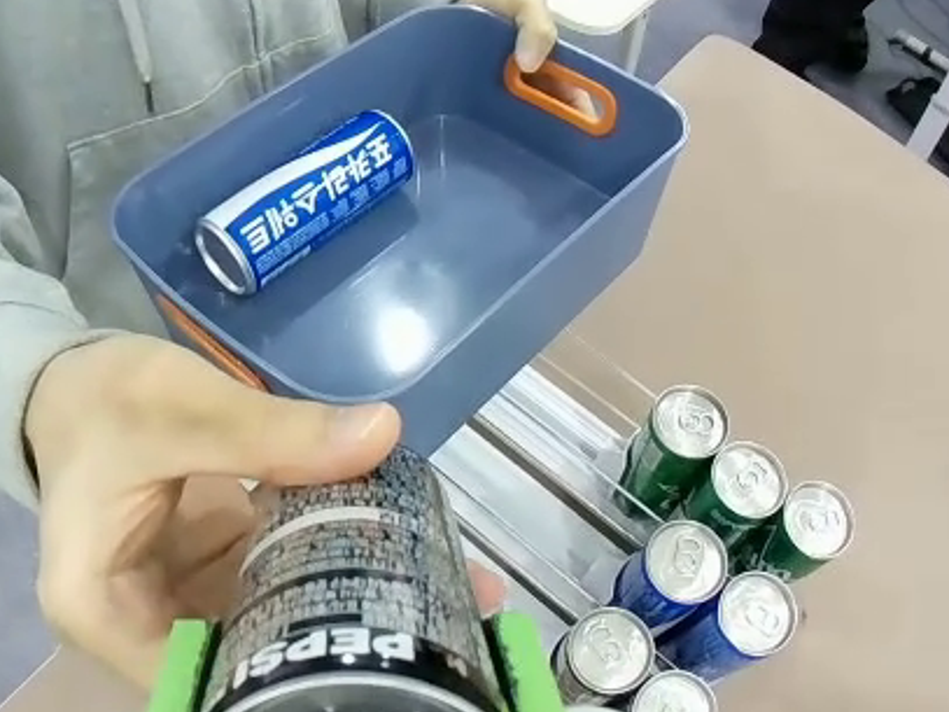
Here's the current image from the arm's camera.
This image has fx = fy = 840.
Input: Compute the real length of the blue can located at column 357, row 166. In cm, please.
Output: About 14.0 centimeters.
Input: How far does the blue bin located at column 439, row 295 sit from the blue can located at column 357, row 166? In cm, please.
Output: About 8.7 centimeters.
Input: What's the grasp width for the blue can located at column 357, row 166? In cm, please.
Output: About 5.0 centimeters.
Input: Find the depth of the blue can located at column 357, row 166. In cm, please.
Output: About 46.7 centimeters.
